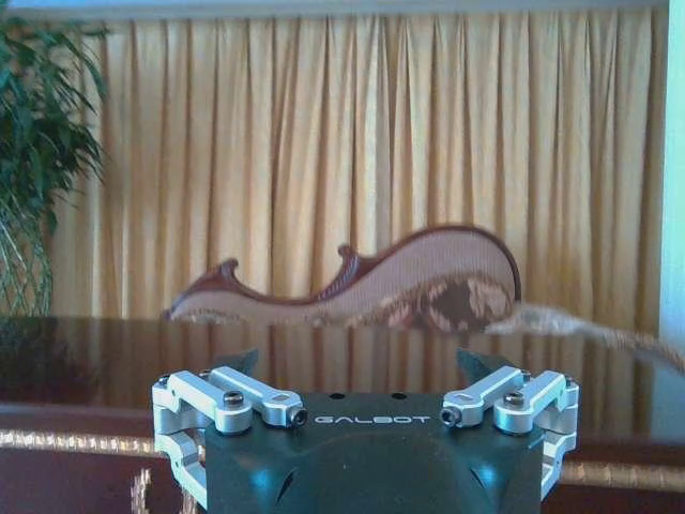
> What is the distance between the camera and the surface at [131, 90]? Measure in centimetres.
It's 259 centimetres away.
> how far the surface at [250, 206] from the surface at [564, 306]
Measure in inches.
I'd say 77 inches.
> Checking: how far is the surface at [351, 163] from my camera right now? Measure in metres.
About 2.51 metres.
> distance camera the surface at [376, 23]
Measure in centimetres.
Looks like 247 centimetres.
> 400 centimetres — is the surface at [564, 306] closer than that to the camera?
yes
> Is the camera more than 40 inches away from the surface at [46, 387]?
no
